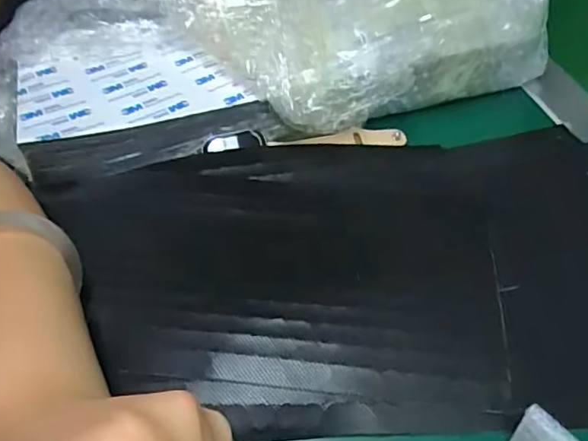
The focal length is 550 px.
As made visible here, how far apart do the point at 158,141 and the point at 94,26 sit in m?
0.11

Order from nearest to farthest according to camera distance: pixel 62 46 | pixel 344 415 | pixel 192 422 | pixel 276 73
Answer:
pixel 192 422 < pixel 344 415 < pixel 276 73 < pixel 62 46

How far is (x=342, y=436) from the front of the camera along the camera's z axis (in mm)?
233

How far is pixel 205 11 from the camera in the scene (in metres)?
0.36

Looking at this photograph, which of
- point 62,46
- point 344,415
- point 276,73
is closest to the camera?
point 344,415

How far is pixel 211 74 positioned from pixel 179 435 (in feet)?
0.88

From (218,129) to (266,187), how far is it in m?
0.05

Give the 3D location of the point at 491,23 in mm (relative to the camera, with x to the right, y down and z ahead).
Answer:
(126, -127, 344)

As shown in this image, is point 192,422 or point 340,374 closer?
point 192,422

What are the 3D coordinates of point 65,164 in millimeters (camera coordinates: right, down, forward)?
(-137, -34, 329)

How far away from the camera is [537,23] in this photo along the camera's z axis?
355mm

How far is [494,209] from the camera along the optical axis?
0.33 metres

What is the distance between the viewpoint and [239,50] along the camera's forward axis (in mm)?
335

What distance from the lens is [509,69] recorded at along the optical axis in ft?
1.22

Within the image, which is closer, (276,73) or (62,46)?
(276,73)

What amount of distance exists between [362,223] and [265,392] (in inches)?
4.83

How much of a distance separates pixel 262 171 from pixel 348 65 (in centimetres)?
8.8

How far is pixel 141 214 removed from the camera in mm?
316

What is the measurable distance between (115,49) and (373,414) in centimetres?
28.4

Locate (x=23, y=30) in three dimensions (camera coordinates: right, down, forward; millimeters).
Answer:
(-185, -130, 371)

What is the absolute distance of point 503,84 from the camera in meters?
0.38

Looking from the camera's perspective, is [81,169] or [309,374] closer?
[309,374]

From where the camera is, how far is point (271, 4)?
352 mm
